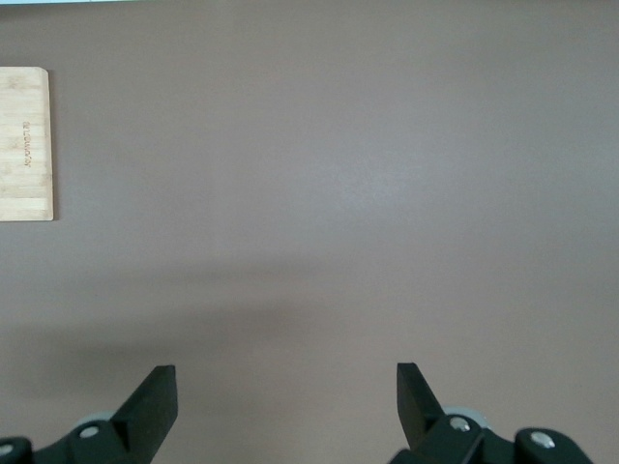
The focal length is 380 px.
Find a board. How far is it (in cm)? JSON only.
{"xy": [26, 197], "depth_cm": 58.4}
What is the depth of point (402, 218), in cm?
60.4
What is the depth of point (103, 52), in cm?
59.1
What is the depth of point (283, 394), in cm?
61.8
